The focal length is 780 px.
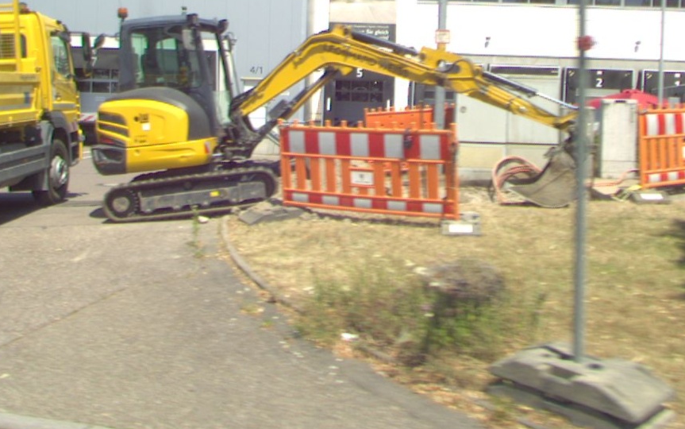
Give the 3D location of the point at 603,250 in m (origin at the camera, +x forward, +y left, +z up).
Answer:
(7.45, -2.43, -0.31)

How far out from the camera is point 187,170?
32.5 ft

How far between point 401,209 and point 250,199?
2.13 metres

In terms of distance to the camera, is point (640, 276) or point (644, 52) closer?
point (640, 276)

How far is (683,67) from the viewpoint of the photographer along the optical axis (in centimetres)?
3937

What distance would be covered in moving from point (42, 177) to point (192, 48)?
3.16m

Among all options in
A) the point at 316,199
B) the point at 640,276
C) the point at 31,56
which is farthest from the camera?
the point at 31,56

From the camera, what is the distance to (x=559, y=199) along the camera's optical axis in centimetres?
898

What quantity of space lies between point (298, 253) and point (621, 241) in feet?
10.3

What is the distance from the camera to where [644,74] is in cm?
3876

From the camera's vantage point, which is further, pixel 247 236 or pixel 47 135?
pixel 47 135

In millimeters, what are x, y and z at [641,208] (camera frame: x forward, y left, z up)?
(9019, -3394, 83)

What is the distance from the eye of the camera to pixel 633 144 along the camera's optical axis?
453 inches

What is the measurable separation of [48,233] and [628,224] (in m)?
6.43

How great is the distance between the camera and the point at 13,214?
10.6 meters

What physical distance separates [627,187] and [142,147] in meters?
6.52

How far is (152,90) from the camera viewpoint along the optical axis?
9522 mm

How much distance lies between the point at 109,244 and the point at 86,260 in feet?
2.54

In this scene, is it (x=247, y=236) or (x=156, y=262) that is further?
(x=247, y=236)

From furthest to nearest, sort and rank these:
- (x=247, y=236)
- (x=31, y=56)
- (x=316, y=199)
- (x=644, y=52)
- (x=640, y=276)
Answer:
(x=644, y=52)
(x=31, y=56)
(x=316, y=199)
(x=247, y=236)
(x=640, y=276)

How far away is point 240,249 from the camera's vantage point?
7.71 metres

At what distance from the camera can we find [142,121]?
935cm

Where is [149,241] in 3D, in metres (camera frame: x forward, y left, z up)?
(8.37, 2.07, -0.26)
